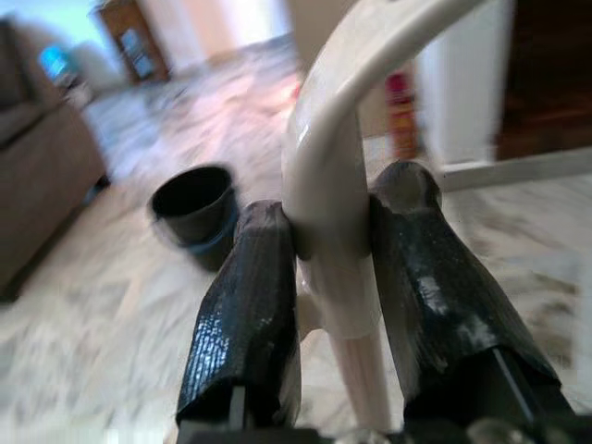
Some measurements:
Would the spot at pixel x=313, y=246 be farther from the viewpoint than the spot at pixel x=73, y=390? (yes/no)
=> No
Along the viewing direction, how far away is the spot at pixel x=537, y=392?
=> ~8.2 cm
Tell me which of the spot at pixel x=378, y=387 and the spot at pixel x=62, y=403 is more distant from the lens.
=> The spot at pixel x=62, y=403
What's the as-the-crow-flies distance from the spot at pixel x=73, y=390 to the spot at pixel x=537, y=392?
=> ~123.5 cm
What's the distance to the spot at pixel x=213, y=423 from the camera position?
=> ~8.6 cm
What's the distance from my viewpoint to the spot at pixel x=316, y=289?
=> ~10.6 cm
